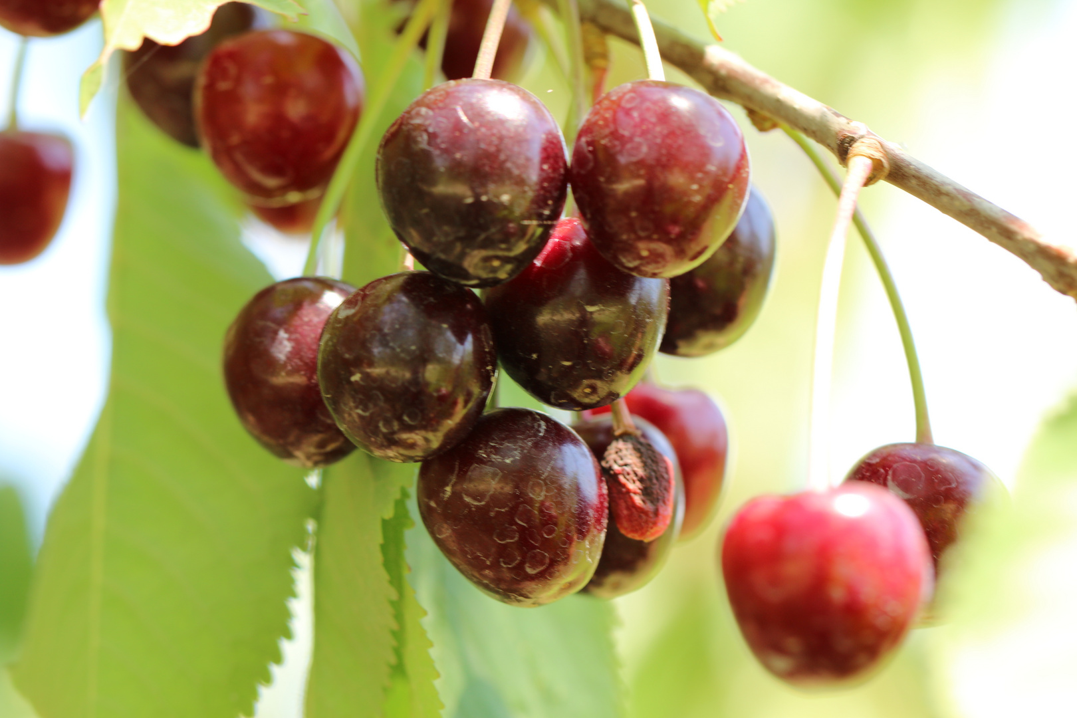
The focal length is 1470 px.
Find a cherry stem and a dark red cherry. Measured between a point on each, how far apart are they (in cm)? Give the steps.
Cherry stem: pixel (830, 323), depth ≈ 15.7 cm
Dark red cherry: pixel (825, 580), depth ≈ 14.8 cm
Difference in the image plane ≈ 2.6 cm
Depth difference = 15.7 - 14.8 = 0.9 cm
Straight-line distance = √(difference in the image plane² + depth difference²) = √(2.6² + 0.9²) = 2.8 cm
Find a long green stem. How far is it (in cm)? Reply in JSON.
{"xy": [887, 288], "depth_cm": 20.6}
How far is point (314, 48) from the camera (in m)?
0.237
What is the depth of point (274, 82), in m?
0.232
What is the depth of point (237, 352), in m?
0.203
